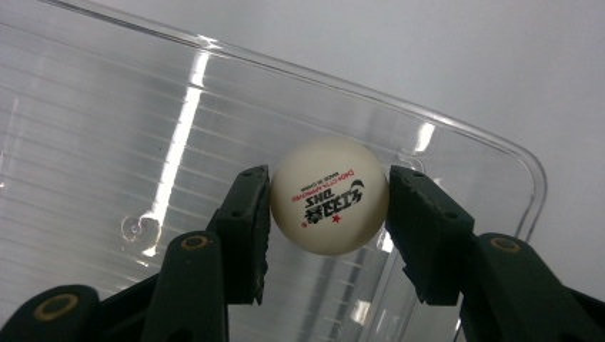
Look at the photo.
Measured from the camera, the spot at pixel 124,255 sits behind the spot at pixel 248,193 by 8 cm.
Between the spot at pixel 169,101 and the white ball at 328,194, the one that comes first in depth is the white ball at 328,194.
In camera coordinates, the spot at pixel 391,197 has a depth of 9 cm.
